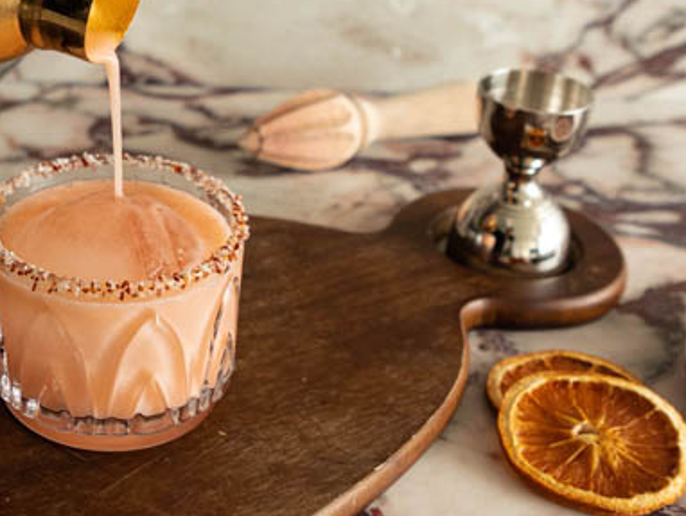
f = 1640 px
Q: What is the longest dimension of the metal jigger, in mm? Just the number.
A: 85
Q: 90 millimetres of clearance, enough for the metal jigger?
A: Yes.
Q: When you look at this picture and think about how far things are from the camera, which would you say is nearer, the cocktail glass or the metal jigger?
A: cocktail glass
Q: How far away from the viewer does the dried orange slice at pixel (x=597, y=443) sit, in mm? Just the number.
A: 585
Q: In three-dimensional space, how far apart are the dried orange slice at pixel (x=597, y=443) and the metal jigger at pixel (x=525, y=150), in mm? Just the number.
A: 144
